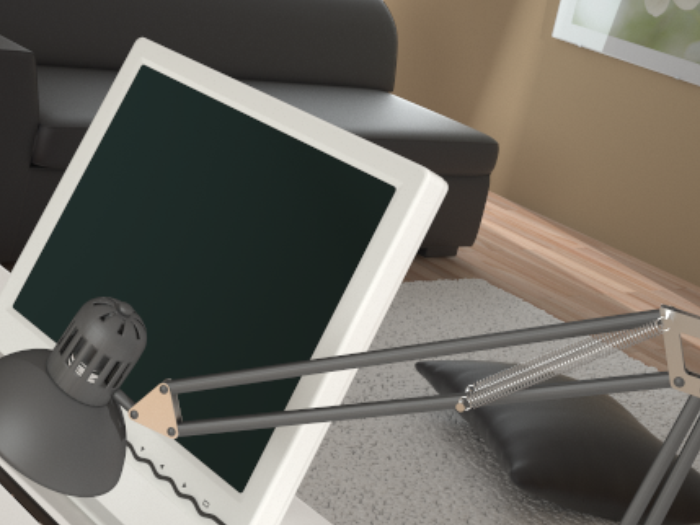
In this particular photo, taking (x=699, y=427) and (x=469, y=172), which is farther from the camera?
(x=469, y=172)

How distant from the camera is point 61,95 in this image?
4.13m

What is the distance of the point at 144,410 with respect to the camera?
1.14 metres

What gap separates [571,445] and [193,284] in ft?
6.91

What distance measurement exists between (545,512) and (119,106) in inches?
82.5

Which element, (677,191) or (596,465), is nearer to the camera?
(596,465)

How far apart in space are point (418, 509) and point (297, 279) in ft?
6.50

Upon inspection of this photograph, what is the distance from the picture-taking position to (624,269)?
5880 millimetres

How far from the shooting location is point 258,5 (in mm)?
5130

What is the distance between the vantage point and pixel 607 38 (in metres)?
6.10

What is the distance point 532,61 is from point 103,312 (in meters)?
5.45

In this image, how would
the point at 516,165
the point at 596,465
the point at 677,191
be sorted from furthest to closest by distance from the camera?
the point at 516,165 > the point at 677,191 > the point at 596,465

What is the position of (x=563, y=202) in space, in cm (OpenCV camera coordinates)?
(90, -26, 633)

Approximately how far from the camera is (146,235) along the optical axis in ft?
5.05

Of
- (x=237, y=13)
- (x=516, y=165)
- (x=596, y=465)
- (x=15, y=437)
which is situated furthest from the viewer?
(x=516, y=165)

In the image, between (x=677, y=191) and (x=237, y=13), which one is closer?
(x=237, y=13)

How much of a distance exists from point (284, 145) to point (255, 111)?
60 millimetres

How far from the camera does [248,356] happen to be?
141cm

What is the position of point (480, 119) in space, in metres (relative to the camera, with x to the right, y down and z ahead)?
(0.59, -0.64, 6.61)

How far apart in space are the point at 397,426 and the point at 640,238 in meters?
2.66

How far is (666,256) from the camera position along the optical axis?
6.01 meters

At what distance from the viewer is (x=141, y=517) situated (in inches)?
59.3

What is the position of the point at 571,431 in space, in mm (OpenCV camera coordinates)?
(490, 363, 3492)
